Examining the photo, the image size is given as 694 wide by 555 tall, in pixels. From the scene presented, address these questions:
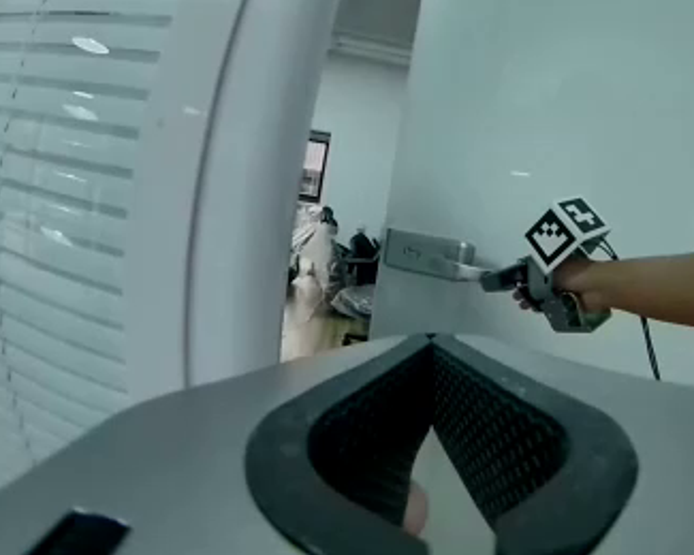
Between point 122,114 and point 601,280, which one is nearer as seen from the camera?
point 122,114

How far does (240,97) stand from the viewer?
0.176m

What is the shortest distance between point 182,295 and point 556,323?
1.343ft

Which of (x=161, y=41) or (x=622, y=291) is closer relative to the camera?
(x=161, y=41)

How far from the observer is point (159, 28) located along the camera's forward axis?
16.9 cm

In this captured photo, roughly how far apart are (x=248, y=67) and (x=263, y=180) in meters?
0.071

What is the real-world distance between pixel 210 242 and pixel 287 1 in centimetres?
16.0

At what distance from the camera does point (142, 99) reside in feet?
0.599

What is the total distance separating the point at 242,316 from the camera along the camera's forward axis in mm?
220

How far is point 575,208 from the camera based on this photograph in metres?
0.322

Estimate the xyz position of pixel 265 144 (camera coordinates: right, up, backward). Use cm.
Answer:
(-5.1, 7.7, -18.4)

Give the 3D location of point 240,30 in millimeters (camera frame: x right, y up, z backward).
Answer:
(-76, 147, -164)

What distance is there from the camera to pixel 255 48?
0.166m

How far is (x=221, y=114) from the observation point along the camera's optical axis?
0.591 ft

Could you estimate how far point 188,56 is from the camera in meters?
0.173

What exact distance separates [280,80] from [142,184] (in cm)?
11.4

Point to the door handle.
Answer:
(428, 257)
